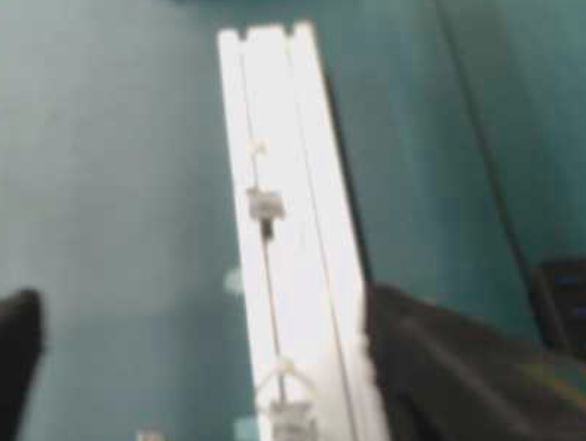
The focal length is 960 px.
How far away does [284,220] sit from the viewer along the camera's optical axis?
20.97 inches

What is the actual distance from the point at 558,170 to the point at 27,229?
311mm

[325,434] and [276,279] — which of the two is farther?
[276,279]

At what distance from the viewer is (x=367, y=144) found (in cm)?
59.1

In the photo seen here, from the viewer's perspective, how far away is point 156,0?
0.707 metres

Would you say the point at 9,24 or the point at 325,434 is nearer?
the point at 325,434

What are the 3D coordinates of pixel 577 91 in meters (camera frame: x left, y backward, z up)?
(-0.176, -0.620, 0.079)

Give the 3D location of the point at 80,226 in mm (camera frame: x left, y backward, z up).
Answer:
(124, -558, -3)

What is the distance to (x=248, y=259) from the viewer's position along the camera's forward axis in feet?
1.713

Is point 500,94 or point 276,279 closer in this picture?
point 276,279

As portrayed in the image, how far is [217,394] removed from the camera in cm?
47.6

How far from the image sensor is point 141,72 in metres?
0.652

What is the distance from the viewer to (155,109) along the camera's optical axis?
0.625 meters

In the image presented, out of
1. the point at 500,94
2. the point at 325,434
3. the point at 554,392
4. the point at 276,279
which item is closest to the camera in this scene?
the point at 554,392

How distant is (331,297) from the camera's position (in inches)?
19.48

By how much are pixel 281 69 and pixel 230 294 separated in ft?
0.563

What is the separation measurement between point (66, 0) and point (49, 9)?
0.015 meters

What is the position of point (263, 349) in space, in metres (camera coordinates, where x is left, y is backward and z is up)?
(0.015, -0.480, -0.065)

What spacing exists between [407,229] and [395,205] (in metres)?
0.019

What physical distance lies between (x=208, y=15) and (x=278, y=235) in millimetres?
230

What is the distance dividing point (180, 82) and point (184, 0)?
9.2 cm

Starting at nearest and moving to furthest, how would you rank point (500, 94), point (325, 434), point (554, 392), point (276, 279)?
point (554, 392) → point (325, 434) → point (276, 279) → point (500, 94)

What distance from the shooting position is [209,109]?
0.622 m
